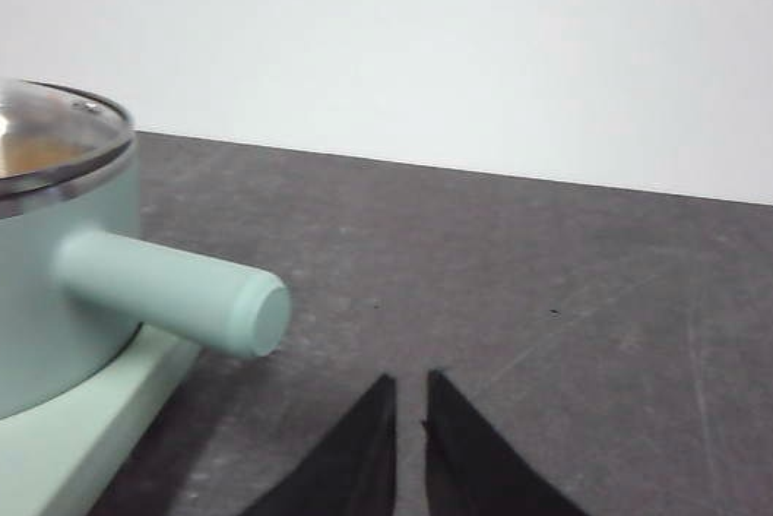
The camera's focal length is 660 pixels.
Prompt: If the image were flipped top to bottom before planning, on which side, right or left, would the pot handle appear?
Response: Left

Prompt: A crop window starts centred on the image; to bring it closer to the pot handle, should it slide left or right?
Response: Left

